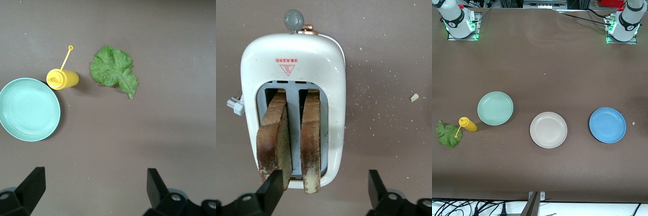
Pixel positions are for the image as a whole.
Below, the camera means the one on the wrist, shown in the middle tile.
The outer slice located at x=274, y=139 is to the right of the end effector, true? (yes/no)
no

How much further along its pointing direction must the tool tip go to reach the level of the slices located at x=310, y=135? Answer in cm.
roughly 0.9 cm

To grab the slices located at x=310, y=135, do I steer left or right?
left

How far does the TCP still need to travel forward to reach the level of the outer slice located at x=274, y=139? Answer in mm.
roughly 12 mm

